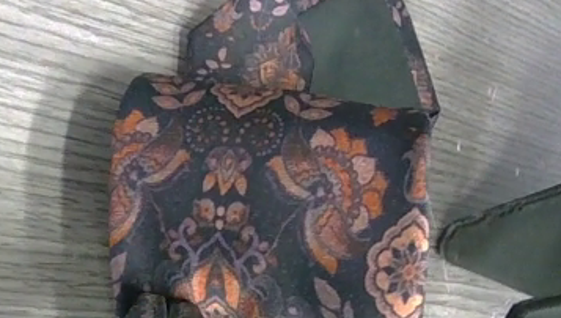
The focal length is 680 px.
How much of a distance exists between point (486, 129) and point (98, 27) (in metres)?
0.145

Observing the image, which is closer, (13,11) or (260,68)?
(13,11)

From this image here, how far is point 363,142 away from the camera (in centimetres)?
14.8

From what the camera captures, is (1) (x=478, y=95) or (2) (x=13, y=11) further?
(1) (x=478, y=95)

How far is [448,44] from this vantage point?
0.763ft

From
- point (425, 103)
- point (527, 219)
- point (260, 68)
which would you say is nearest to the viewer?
point (260, 68)

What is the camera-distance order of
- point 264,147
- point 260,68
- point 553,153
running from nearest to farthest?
point 264,147 → point 260,68 → point 553,153

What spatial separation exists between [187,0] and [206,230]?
0.065m

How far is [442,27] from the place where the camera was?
230 mm

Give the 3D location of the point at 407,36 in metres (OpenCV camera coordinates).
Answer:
(0.035, -0.034, 0.207)

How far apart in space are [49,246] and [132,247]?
33 mm

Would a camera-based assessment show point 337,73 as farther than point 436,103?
No

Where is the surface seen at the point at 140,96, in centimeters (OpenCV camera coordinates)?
(-3.0, -1.3, 14.5)

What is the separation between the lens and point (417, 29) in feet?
0.731

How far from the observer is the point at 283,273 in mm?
139

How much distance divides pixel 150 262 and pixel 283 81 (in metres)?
0.067

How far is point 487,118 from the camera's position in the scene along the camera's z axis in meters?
0.248

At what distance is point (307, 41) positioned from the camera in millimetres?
183

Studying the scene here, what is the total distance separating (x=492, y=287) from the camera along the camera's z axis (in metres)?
0.262

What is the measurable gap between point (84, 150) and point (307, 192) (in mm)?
56

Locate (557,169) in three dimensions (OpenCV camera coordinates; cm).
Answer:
(10.3, 0.5, 27.6)

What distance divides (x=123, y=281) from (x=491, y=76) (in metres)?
0.160

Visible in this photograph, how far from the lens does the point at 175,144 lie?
0.142 metres
